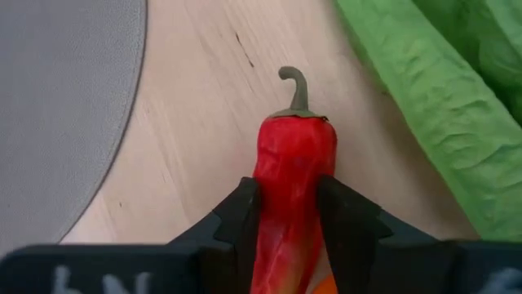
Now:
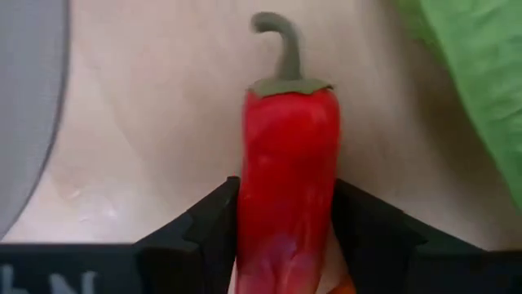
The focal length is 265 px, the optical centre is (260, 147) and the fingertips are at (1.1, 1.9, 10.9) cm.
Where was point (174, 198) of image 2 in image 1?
[195, 211]
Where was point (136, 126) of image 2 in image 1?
[175, 157]
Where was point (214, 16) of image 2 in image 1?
[240, 78]
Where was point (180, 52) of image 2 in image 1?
[213, 102]
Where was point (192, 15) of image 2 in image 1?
[225, 77]
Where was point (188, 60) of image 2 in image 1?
[218, 108]
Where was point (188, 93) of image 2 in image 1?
[216, 132]
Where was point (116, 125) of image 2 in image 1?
[160, 155]
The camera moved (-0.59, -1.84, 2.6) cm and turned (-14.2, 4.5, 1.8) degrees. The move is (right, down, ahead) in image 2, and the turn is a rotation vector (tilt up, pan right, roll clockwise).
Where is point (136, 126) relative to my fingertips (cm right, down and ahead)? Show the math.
Match in image 1: (175, 157)
Lens distortion: small
Corrected for the turn = (175, 157) rotated by (14.2, -4.5, -1.8) degrees = (149, 93)
Shift in y = 93 - 126 = -33 px
Pixels from centre = 93 - 147 = -54 px
Depth = (focal length * move down - pixels from centre * move ahead) / shift = (265 * (-1.84) - (-54) * 2.6) / (-33) = (-487.6 - (-140.4)) / (-33) = -347.2 / (-33) = 10.5 cm
Right of the camera = (x - centre x) * depth / focal length = (136 - 260) * 10.5 / 265 = -4.9 cm
Down from the camera = (y - centre y) * depth / focal length = (126 - 147) * 10.5 / 265 = -0.8 cm
From the fingertips = (right, down, depth) - fingertips = (-4.9, -0.8, 10.5) - (1.1, 1.9, 10.9) = (-6.0, -2.7, -0.4) cm
If I closed now, would that point be between the fingertips? no
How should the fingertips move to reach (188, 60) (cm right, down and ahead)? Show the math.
Match in image 1: (218, 108)
Lens distortion: small
Corrected for the turn = (218, 108) rotated by (14.2, -4.5, -1.8) degrees = (190, 37)
Shift in y = 37 - 60 = -23 px
Pixels from centre = 37 - 147 = -110 px
Depth = (focal length * move down - pixels from centre * move ahead) / shift = (265 * (-1.84) - (-110) * 2.6) / (-23) = (-487.6 - (-286)) / (-23) = -201.6 / (-23) = 8.8 cm
Right of the camera = (x - centre x) * depth / focal length = (188 - 260) * 8.8 / 265 = -2.4 cm
Down from the camera = (y - centre y) * depth / focal length = (60 - 147) * 8.8 / 265 = -2.9 cm
From the fingertips = (right, down, depth) - fingertips = (-2.4, -2.9, 8.8) - (1.1, 1.9, 10.9) = (-3.5, -4.8, -2.1) cm
If I closed now, would that point be between the fingertips? no
